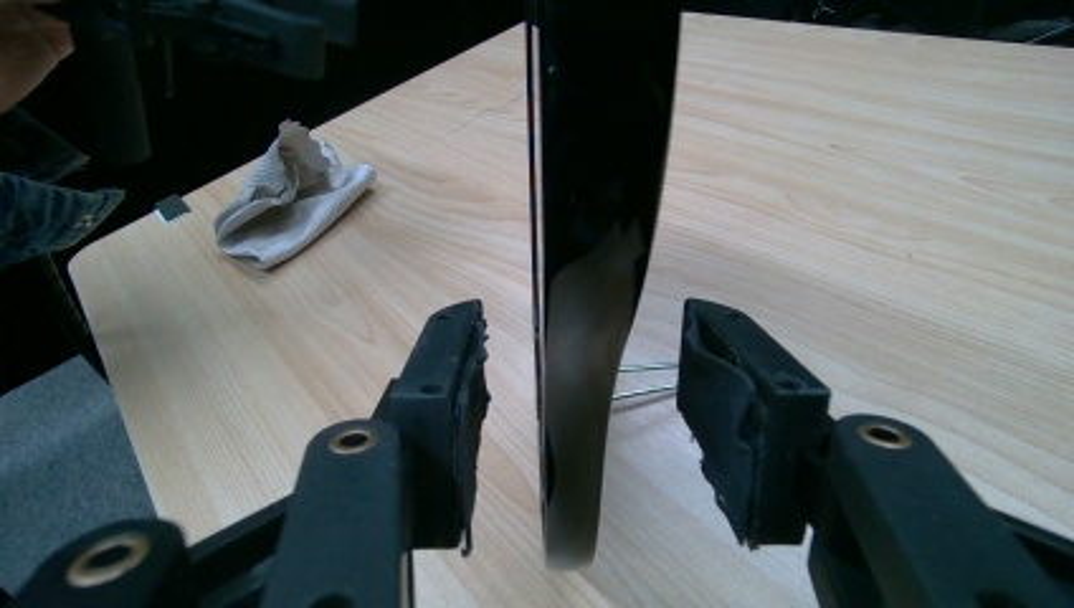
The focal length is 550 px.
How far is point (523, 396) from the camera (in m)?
0.256
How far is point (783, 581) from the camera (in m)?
0.180
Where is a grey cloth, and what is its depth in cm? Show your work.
Pixel: (300, 191)
Edges: (251, 177), (326, 229)
Apparent span = √((326 - 251)² + (229 - 177)²) = 91 px
True span ≈ 6.4 cm
Depth = focal length × true span / apparent span = 550 × 6.4 / 91 = 38.7 cm
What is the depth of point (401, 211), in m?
0.396
